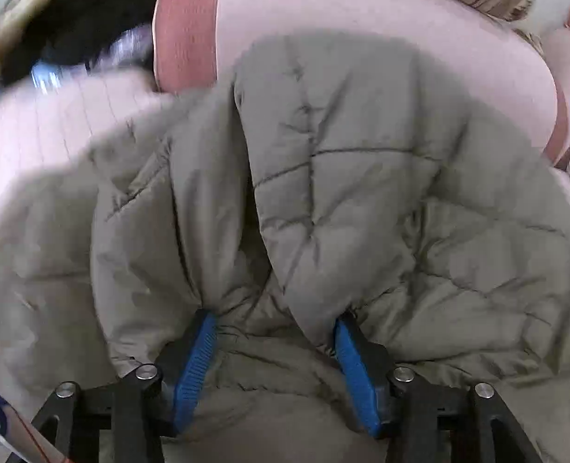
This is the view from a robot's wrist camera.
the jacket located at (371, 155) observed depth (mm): 92
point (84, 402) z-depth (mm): 55
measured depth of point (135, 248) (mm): 101
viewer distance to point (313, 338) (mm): 109
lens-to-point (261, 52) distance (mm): 96
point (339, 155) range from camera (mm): 93
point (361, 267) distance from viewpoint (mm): 99
